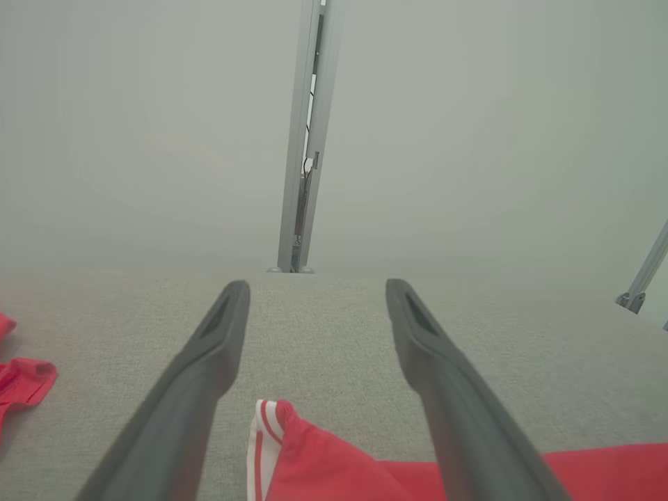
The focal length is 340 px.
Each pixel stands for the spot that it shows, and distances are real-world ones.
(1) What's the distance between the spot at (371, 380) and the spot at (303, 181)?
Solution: 50.1 cm
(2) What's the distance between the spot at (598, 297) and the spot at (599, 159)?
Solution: 41.4 cm
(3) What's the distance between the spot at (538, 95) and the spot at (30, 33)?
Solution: 91.6 cm
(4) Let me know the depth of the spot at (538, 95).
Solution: 72.0 cm
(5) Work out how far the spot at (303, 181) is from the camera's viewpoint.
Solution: 70.3 cm
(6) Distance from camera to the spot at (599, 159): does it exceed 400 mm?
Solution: Yes
